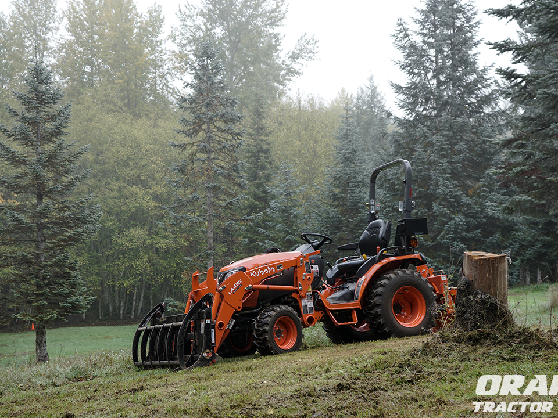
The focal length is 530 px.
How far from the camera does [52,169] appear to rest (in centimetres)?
1743

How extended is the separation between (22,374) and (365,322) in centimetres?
530

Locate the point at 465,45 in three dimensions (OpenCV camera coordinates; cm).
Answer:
(976, -856, 2801)

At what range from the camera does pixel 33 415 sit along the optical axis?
15.3 feet

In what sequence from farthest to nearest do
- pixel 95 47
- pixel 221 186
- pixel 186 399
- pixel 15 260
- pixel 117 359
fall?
1. pixel 95 47
2. pixel 221 186
3. pixel 15 260
4. pixel 117 359
5. pixel 186 399

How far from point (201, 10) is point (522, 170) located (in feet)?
102

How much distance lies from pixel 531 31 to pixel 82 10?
32727 millimetres

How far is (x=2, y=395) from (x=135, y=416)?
283 cm

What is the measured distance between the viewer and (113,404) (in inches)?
190

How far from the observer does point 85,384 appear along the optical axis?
250 inches

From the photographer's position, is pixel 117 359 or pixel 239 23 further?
pixel 239 23

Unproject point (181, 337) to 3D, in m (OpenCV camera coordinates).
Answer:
(-1.26, 1.66, 6.76)

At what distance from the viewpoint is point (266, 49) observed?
40.4 metres

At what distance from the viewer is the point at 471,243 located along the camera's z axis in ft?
85.2

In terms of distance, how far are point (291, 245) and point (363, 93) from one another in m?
32.7

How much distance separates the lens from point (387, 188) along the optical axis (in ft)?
94.7

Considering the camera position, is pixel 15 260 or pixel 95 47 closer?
pixel 15 260

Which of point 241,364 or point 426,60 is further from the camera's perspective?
point 426,60

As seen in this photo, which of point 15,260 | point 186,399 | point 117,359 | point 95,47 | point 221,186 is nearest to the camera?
point 186,399

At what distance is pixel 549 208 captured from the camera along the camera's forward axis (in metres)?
19.6

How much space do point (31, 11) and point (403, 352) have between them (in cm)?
4089

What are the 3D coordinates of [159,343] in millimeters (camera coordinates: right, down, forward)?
(-1685, 1896, 7345)

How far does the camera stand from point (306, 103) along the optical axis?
145ft
